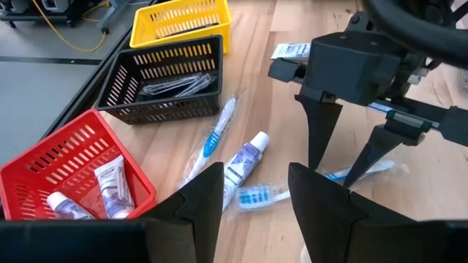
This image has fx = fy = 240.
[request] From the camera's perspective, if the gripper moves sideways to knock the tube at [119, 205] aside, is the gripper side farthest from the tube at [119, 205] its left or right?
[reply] right
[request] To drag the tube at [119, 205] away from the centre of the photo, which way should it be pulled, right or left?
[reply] left
